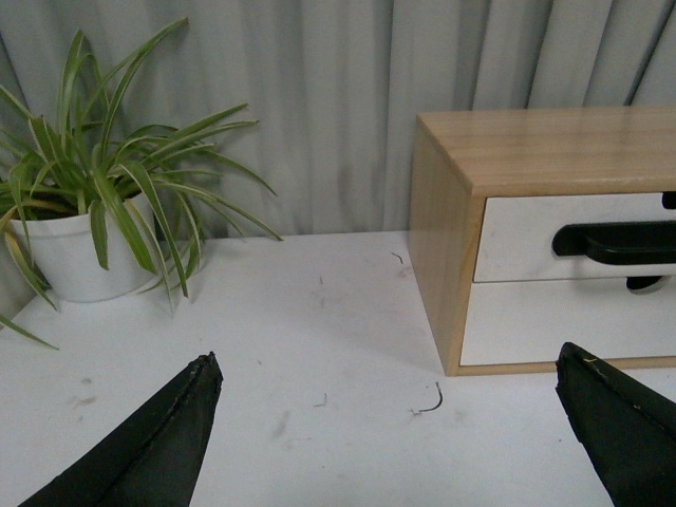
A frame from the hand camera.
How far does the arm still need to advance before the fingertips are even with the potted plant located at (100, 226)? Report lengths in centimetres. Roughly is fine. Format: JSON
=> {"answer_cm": 30}
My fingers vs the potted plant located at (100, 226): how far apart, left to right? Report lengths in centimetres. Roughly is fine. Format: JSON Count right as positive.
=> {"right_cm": -24}
